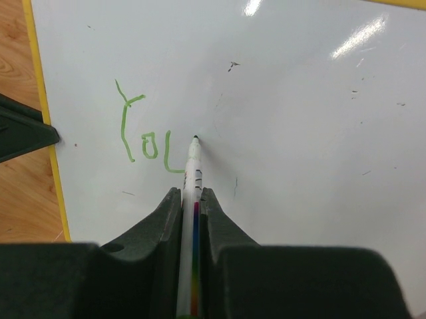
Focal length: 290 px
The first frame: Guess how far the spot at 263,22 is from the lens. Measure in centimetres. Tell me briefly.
Estimated at 15.3 cm.
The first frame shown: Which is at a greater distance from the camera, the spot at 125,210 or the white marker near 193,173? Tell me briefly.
The spot at 125,210, by depth.
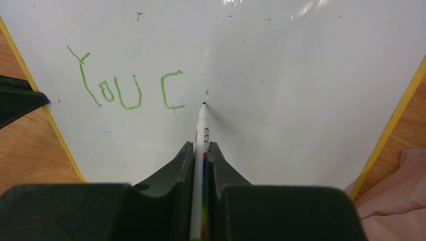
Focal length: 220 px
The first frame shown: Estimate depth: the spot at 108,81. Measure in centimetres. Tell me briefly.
It's 18.6 cm away.
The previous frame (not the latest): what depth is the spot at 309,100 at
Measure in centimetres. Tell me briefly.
16.8 cm or so.
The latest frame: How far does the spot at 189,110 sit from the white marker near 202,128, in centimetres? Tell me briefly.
roughly 4.8 cm
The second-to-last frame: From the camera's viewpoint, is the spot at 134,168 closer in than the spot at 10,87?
yes
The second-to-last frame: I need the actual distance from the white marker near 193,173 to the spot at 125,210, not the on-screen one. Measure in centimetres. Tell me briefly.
11.4 cm or so.
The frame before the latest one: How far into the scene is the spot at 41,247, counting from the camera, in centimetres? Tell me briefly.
Looks like 3.4 cm.
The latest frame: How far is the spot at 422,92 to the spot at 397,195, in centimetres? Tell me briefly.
26.7 cm
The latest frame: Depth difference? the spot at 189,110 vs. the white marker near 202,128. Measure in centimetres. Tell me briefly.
It's 4.4 cm deeper.
